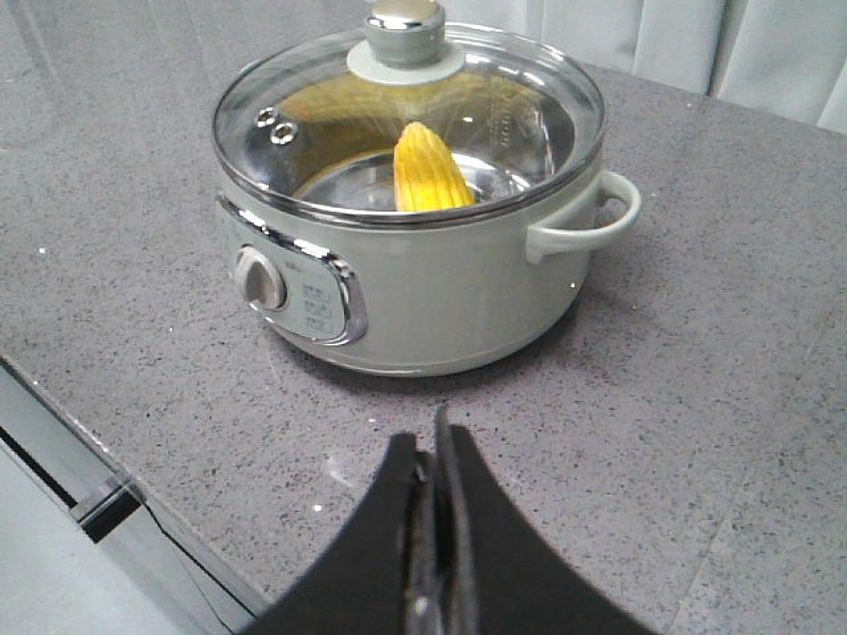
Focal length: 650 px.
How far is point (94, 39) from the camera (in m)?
0.842
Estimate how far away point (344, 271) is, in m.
0.337
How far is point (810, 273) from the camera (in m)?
0.485
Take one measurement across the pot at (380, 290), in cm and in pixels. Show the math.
Physical size ~ 24.2 cm
Edges: (236, 282), (601, 98)
Apparent size = sqrt((601 - 236)**2 + (282 - 98)**2) = 409 px
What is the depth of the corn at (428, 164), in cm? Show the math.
Physical size ~ 4.2 cm
Edges: (395, 168), (455, 162)
Apparent size = sqrt((455 - 395)**2 + (168 - 162)**2) = 60 px
Distance = focal length * physical size / apparent size = 650 * 4.2 / 60 = 45.5 cm
